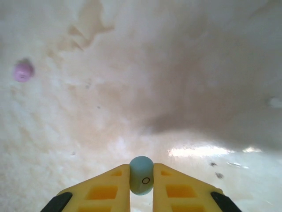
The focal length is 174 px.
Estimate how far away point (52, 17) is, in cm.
14.1
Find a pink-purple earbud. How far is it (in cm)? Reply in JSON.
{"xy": [23, 71], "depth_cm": 16.9}
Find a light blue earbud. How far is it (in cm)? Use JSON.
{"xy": [141, 173], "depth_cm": 8.8}
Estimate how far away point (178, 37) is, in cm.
9.8
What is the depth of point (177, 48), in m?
0.101
